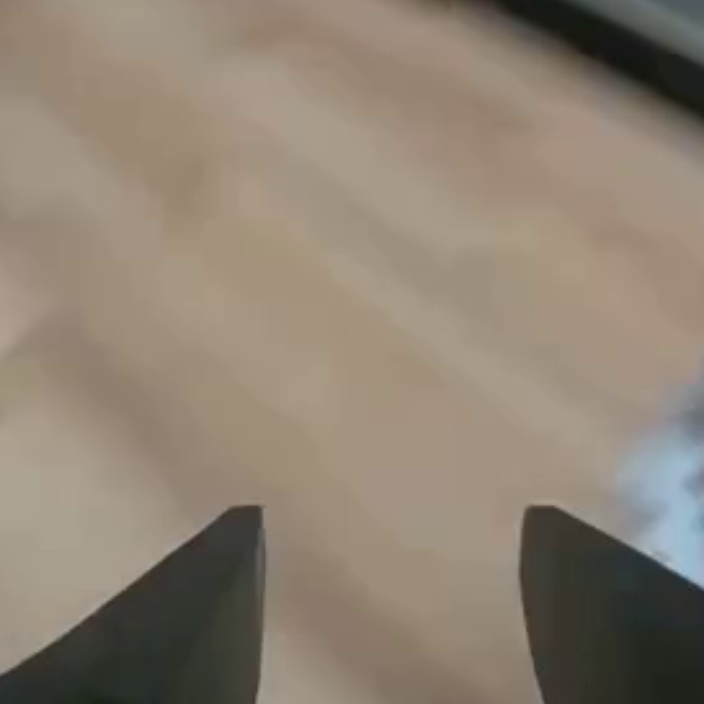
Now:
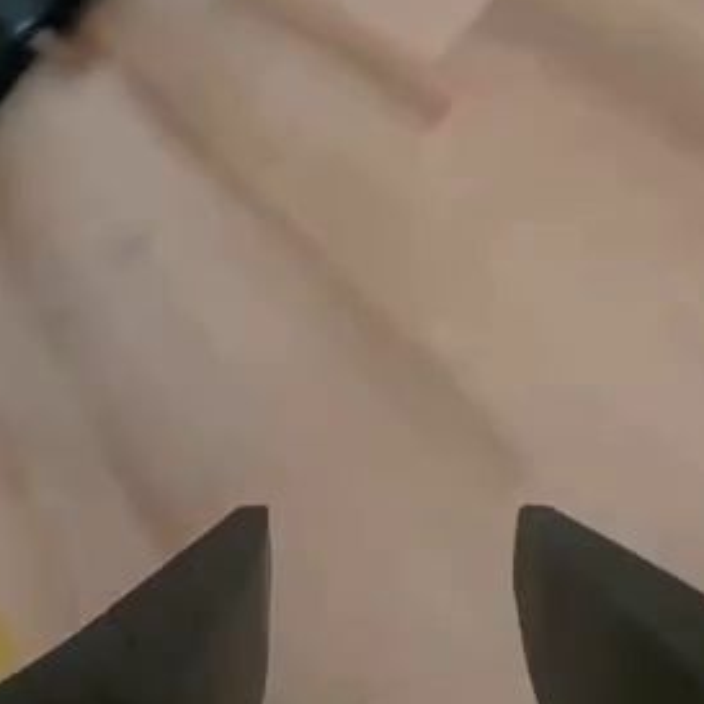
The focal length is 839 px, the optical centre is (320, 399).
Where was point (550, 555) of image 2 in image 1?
on the gripper
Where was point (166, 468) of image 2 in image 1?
out of view
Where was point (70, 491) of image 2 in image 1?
out of view
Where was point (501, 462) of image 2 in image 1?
out of view
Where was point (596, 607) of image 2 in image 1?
on the gripper
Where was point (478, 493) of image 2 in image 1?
out of view
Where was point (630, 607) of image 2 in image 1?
on the gripper
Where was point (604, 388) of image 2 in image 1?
out of view
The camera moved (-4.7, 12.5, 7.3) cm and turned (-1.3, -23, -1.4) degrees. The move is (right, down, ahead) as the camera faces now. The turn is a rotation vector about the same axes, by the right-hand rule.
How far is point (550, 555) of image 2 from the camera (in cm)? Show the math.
In image 1: it moves with the camera, so can't triangulate
Estimated depth ≈ 9.2 cm
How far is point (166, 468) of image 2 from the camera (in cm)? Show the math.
In image 1: out of view, so can't triangulate
Estimated depth ≈ 37.0 cm
